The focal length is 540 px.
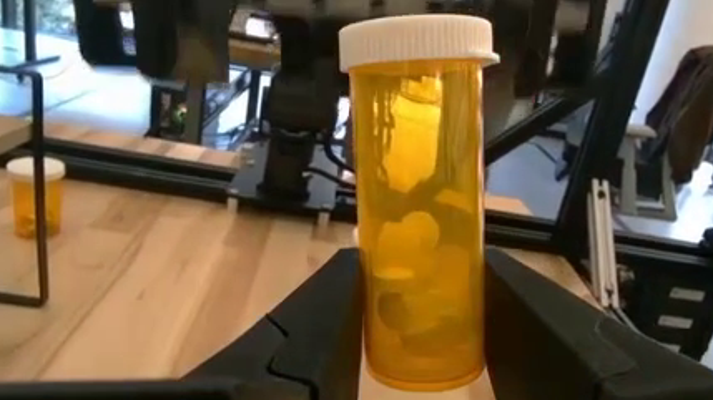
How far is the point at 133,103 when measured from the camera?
3562mm

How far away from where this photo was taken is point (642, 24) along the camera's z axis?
1.861 ft

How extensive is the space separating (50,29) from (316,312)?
4.472m

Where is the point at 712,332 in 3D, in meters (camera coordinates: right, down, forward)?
(0.472, 0.176, 0.703)

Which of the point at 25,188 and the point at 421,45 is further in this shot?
the point at 25,188

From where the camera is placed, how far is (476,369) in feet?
0.318

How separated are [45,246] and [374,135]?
0.388 meters

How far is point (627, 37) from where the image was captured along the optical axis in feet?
1.878

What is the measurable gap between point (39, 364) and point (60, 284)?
95 mm

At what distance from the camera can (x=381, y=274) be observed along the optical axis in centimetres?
9.4

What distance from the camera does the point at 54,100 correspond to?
3.348 m

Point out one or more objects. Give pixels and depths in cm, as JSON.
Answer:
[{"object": "orange bottle", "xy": [417, 201], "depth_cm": 9.1}]

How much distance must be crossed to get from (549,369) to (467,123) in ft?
0.135

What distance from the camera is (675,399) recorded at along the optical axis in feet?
0.150

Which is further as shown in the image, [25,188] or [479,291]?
[25,188]

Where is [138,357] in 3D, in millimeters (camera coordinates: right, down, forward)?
(-152, 110, 382)

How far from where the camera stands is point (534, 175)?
301.1cm
